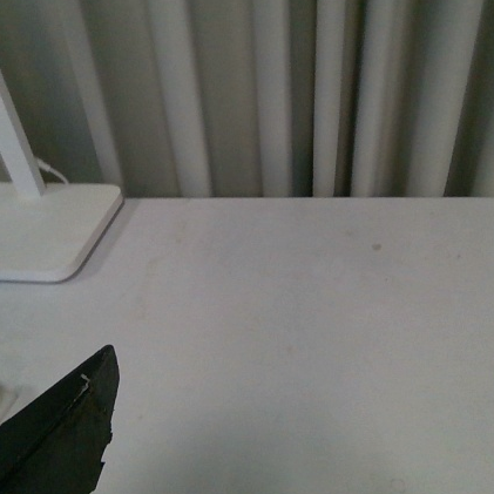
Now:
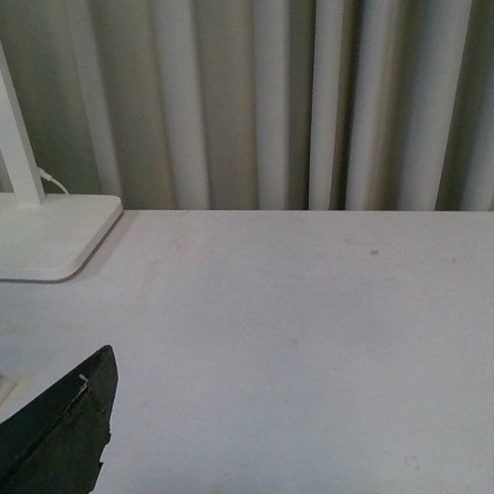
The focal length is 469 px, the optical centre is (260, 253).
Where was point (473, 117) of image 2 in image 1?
[485, 99]
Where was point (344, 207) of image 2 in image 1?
[349, 193]
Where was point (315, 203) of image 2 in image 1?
[319, 189]
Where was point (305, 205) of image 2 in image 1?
[309, 191]
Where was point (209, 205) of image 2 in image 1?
[211, 192]
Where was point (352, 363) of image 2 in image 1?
[347, 373]
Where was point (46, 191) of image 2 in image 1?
[46, 182]
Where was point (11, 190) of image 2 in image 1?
[11, 181]
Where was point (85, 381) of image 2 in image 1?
on the gripper
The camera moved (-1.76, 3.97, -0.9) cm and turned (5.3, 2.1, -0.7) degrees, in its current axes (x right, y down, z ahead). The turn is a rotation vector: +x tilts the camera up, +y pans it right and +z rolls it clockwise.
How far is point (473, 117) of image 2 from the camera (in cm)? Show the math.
Match in image 1: (485, 99)
Lens distortion: small
Without the rotation = (485, 99) rotated by (-5.3, -2.1, 0.7) degrees = (460, 150)
Disparity in y = 150 - 117 = 33 px
Pixels from centre = 150 - 253 = -103 px
Depth = (focal length * move down - pixels from centre * move ahead) / disparity = (469 * 3.97 - (-103) * (-0.9)) / 33 = (1861.93 - 92.7) / 33 = 1769.23 / 33 = 53.6 cm
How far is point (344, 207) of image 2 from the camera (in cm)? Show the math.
Match in image 1: (349, 193)
Lens distortion: small
Without the rotation = (349, 193) rotated by (-5.3, -2.1, 0.7) degrees = (331, 238)
Disparity in y = 238 - 207 = 31 px
Pixels from centre = 238 - 253 = -15 px
Depth = (focal length * move down - pixels from centre * move ahead) / disparity = (469 * 3.97 - (-15) * (-0.9)) / 31 = (1861.93 - 13.5) / 31 = 1848.43 / 31 = 59.6 cm
